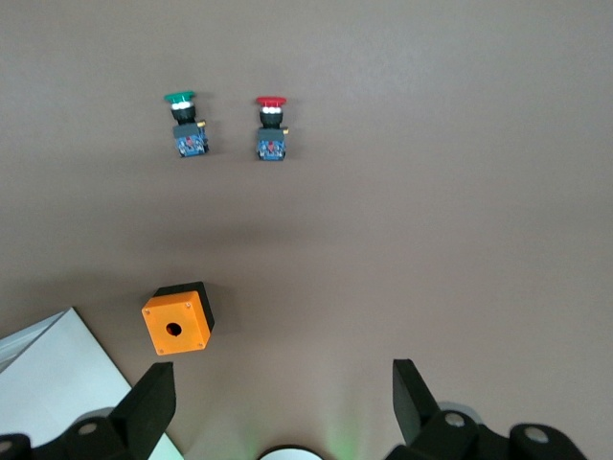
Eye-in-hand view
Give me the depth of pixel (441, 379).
The camera is 62.3 cm from pixel (441, 379).

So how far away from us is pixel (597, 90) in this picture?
Roughly 47.2 cm from the viewpoint.

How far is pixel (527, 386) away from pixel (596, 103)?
Somewhere around 45.8 cm.

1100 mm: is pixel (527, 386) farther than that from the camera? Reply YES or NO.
NO

